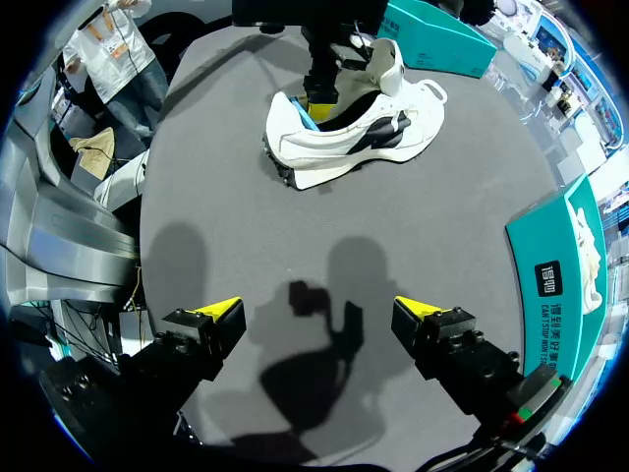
1. Work out how far the blue insole at 306,117 is from the spot at pixel 369,274.
A) 0.089 m B) 0.193 m C) 0.019 m D) 0.041 m
B
2. Say the depth of the blue insole at 306,117.
A) 0.196 m B) 0.374 m C) 0.054 m D) 0.102 m
A
3. nearer the camera? the spot at pixel 151,153 or the spot at pixel 254,303
A) the spot at pixel 151,153 B) the spot at pixel 254,303
B
4. What's the distance from my viewpoint to the spot at pixel 372,341?
A) 0.665 m B) 0.126 m C) 0.220 m D) 0.382 m
C
5. Between the spot at pixel 151,153 and the spot at pixel 207,147, what's the distance?
A) 0.160 m B) 0.102 m
A
